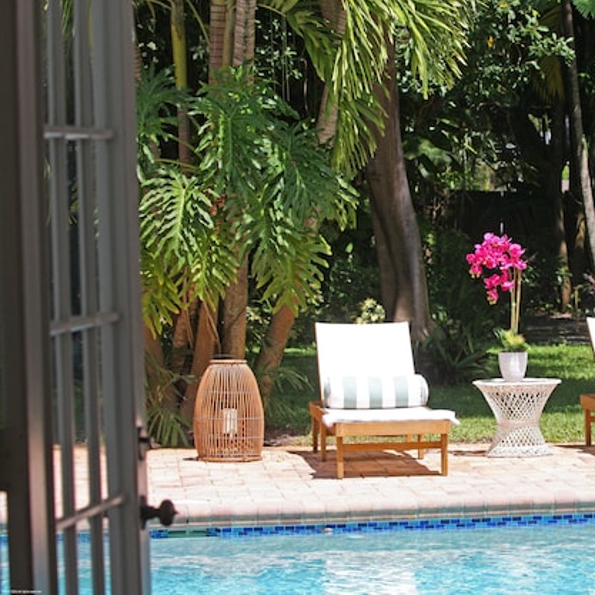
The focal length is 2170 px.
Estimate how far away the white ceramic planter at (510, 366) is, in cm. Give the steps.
Opposite edges: (512, 351), (512, 381)
True size ≈ 19.8 cm
Apparent size = 381 − 351 = 30 px
Distance = focal length × true size ÷ apparent size = 2170 × 19.8 ÷ 30 = 1432.2 cm
